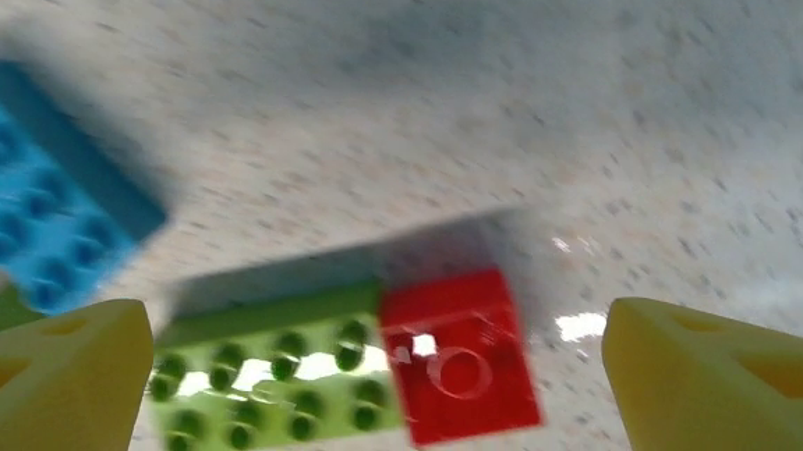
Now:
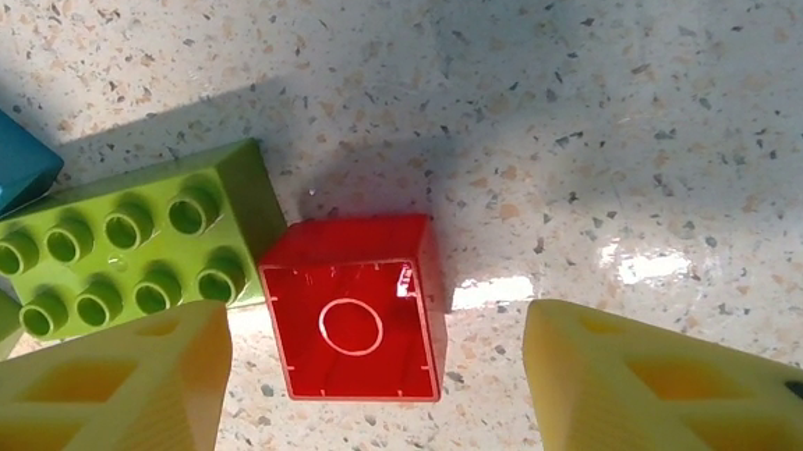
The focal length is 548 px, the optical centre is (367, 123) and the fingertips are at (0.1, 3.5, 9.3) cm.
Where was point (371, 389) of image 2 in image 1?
[484, 426]
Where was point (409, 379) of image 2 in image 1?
[514, 412]
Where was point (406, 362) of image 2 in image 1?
[510, 397]
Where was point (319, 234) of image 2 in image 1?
[417, 300]
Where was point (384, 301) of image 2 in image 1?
[486, 346]
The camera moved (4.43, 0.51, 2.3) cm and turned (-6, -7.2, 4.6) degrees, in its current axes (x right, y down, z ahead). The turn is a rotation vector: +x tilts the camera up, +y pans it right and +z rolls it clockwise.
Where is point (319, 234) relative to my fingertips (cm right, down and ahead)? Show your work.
Same point in image 1: (417, 300)
Lens distortion: small
Without the rotation = (417, 300) rotated by (6, 7.2, -4.6) degrees = (497, 234)
Disparity in x = 497 - 319 = 178 px
Pixels from centre = 497 - 367 = 130 px
Depth = (focal length * move right - pixels from centre * move ahead) / disparity = (548 * 4.43 - 130 * 2.3) / 178 = (2427.64 - 299) / 178 = 2128.64 / 178 = 12.0 cm
Right of the camera = (x - centre x) * depth / focal length = (319 - 367) * 12.0 / 548 = -1.1 cm
Down from the camera = (y - centre y) * depth / focal length = (234 - 123) * 12.0 / 548 = 2.4 cm
From the fingertips = (right, down, depth) - fingertips = (-1.1, 2.4, 12.0) - (0.1, 3.5, 9.3) = (-1.2, -1.1, 2.7) cm
Between the fingers? no
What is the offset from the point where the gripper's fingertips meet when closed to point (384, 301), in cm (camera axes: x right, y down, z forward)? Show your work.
Same point in image 1: (486, 346)
Lens distortion: small
Without the rotation = (486, 346) rotated by (6, 7.2, -4.6) degrees = (570, 276)
Disparity in x = 570 - 384 = 186 px
Pixels from centre = 570 - 367 = 203 px
Depth = (focal length * move right - pixels from centre * move ahead) / disparity = (548 * 4.43 - 203 * 2.3) / 186 = (2427.64 - 466.9) / 186 = 1960.74 / 186 = 10.5 cm
Right of the camera = (x - centre x) * depth / focal length = (384 - 367) * 10.5 / 548 = 0.3 cm
Down from the camera = (y - centre y) * depth / focal length = (301 - 123) * 10.5 / 548 = 3.4 cm
From the fingertips = (right, down, depth) - fingertips = (0.3, 3.4, 10.5) - (0.1, 3.5, 9.3) = (0.2, -0.1, 1.2) cm
Between the fingers? maybe
